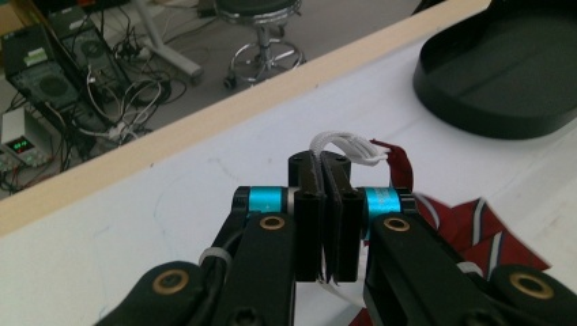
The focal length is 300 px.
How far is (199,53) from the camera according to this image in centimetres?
164.4

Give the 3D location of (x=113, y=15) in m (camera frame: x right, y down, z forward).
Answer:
(-1.228, -1.038, 2.068)

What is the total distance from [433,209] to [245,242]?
0.19 meters

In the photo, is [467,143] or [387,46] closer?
[467,143]

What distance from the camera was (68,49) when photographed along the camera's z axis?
1.21 m

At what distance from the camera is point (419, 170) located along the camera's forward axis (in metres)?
0.26

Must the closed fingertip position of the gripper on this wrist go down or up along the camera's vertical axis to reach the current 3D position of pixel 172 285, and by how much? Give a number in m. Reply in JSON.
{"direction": "down", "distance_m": 0.016}

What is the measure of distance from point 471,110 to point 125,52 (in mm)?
1842

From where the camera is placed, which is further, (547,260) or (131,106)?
(131,106)

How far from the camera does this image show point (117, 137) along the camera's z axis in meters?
1.23

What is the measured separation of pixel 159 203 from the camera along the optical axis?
0.26 metres

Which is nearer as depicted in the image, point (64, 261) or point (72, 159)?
point (64, 261)

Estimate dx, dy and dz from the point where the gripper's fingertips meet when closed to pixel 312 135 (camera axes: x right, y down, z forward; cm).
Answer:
(1.5, -3.3, 18.3)

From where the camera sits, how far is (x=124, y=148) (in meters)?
0.34

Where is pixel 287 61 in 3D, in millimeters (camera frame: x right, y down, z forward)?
(4, -480, 1410)

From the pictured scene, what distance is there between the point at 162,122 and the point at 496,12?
48.62 inches

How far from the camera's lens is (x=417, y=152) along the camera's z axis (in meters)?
0.27

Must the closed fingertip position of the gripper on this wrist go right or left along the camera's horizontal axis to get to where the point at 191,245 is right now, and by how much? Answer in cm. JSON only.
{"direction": "left", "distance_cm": 8.7}

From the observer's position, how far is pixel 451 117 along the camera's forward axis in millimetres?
278

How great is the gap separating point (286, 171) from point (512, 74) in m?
0.28

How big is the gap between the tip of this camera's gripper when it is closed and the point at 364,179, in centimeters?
15.5

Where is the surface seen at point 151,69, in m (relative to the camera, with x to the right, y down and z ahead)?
(-0.725, -0.494, 1.570)

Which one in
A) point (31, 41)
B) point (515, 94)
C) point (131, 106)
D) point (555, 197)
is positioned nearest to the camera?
point (555, 197)

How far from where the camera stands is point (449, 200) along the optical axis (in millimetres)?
237

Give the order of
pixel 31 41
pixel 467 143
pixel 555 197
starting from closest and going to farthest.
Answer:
pixel 555 197 → pixel 467 143 → pixel 31 41

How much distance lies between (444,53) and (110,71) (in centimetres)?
142.3

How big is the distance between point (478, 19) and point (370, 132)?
0.22m
